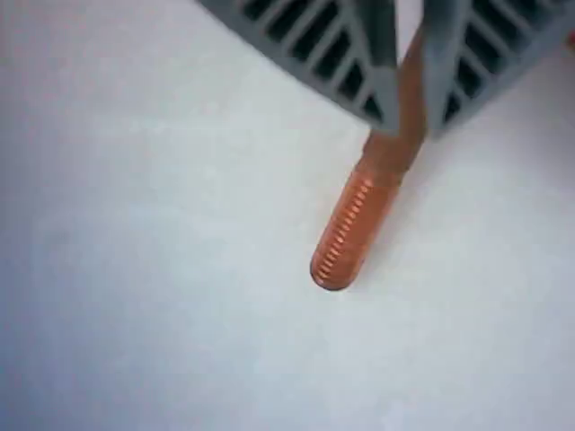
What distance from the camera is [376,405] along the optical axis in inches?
6.35

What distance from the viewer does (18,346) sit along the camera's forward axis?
14.1 centimetres

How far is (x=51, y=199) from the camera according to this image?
15.7 centimetres

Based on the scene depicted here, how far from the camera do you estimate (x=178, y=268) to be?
159 millimetres

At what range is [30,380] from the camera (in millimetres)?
138

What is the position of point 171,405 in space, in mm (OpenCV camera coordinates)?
(-38, 69, 145)

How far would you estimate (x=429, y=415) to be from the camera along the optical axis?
0.541 feet

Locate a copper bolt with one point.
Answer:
[356, 220]

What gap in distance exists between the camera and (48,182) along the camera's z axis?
158 mm

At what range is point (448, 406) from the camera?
0.17 m

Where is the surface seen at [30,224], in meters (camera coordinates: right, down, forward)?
(-0.092, 0.005, 0.153)
